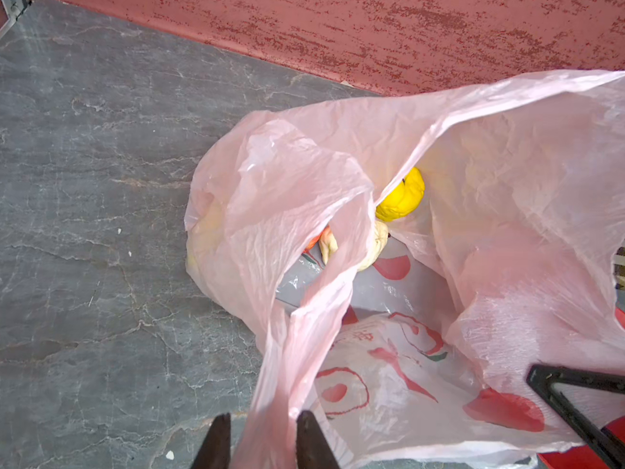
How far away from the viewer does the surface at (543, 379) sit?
~26.4 centimeters
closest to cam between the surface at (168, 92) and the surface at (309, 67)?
the surface at (168, 92)
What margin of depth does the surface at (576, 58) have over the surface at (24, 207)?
~33.8 centimeters
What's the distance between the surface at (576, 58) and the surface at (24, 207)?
~85.2 centimeters
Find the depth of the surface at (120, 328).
~27.7 centimeters
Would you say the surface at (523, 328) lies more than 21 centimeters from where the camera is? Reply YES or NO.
YES
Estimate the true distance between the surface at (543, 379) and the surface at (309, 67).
~55.2 centimeters
